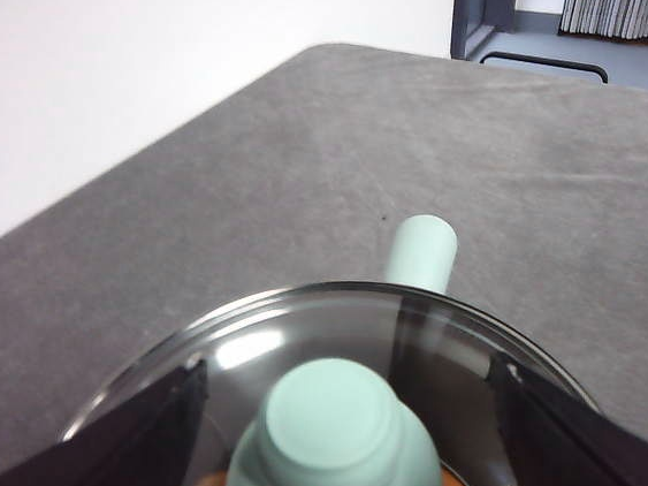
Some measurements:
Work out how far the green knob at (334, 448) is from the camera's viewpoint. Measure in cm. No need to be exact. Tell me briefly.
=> Relative to the camera, the green knob at (334, 448) sits at a depth of 10 cm.
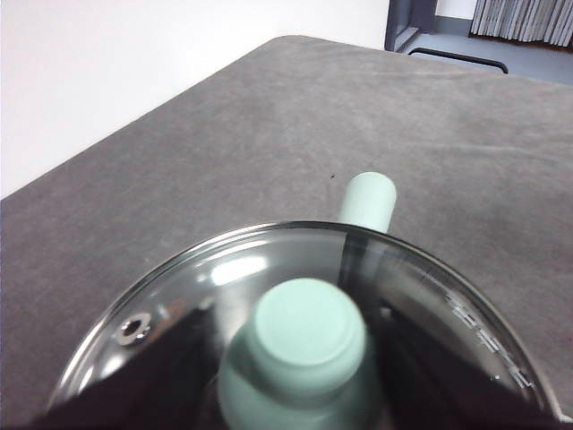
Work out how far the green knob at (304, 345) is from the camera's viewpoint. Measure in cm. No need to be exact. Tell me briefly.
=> Relative to the camera, the green knob at (304, 345) sits at a depth of 11 cm.
